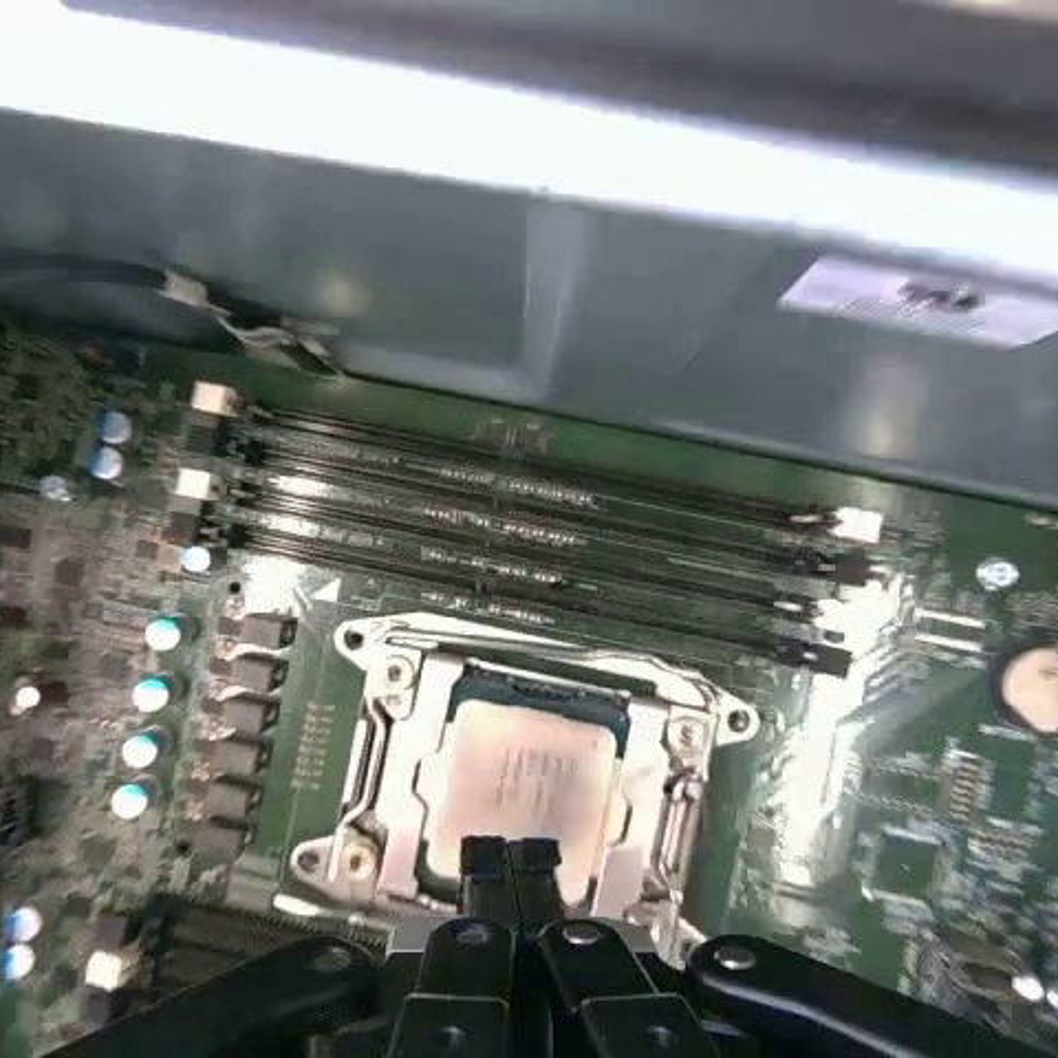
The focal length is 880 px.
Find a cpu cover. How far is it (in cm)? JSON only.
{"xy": [382, 761], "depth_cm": 21.0}
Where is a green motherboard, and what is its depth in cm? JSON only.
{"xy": [898, 836], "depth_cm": 20.6}
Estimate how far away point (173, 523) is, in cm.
20.1
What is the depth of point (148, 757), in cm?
20.9
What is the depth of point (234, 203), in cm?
12.0
